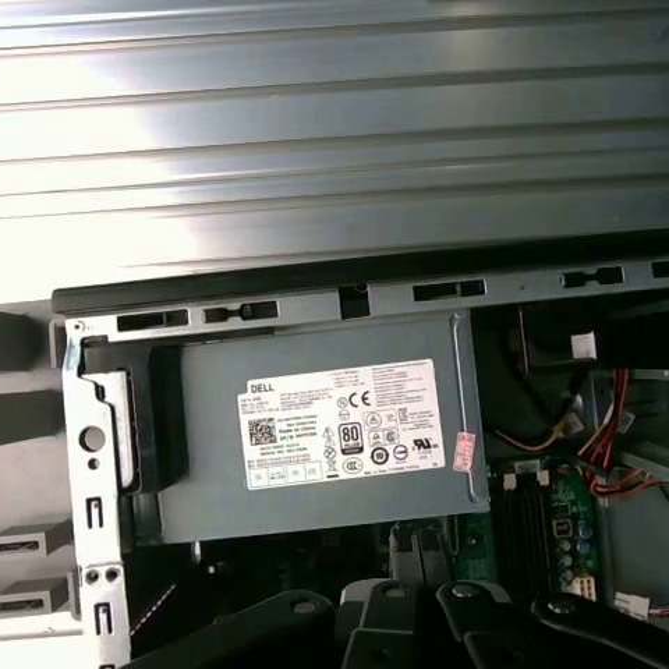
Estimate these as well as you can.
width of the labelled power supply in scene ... 77 mm.
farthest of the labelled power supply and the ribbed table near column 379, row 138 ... The ribbed table.
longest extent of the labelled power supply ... 113 mm.
